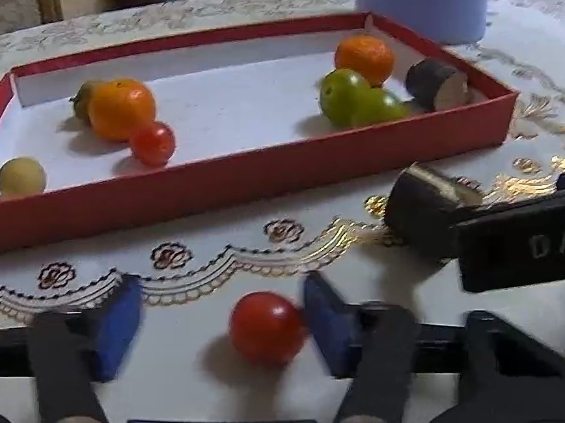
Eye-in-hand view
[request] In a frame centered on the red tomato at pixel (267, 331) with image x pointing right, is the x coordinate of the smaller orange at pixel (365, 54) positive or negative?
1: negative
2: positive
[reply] 2
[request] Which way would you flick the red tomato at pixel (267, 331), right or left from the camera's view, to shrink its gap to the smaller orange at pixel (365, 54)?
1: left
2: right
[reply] 2
